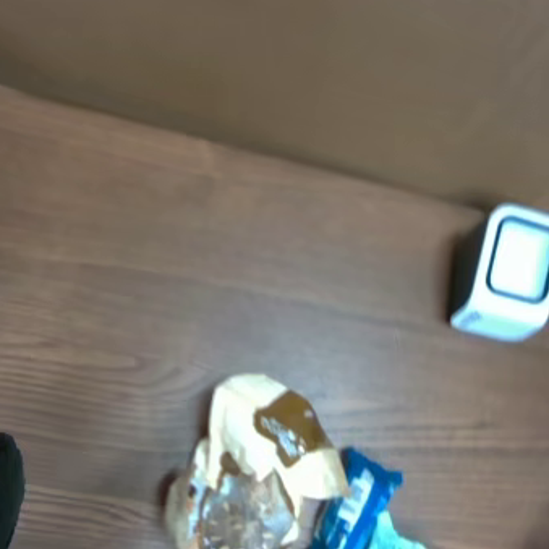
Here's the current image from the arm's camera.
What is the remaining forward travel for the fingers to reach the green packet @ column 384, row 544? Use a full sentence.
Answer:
For the fingertips to be even with the green packet @ column 384, row 544, the arm must advance 24.1 cm.
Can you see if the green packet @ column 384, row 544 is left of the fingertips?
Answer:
no
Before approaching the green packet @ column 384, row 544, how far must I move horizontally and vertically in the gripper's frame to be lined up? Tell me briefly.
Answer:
You'd move 8.1 cm right and 34.3 cm down.
